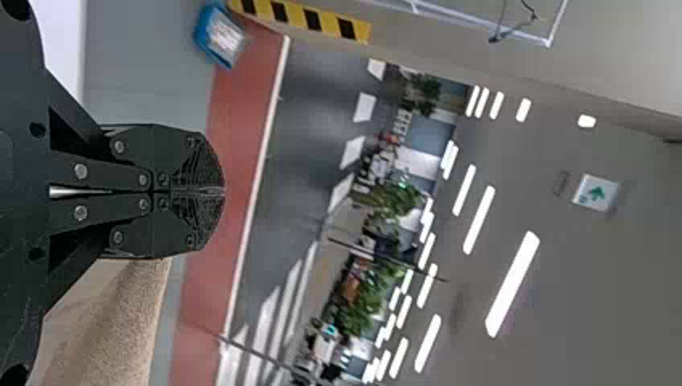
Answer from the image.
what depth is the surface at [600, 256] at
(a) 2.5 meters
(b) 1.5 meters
(a)
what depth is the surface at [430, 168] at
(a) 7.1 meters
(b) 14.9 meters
(b)
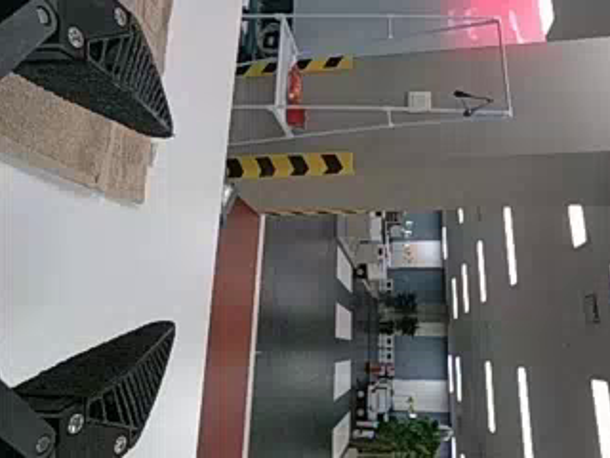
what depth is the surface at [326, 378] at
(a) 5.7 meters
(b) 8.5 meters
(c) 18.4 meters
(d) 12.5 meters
(a)
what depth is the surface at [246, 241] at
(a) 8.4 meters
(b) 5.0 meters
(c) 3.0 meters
(c)
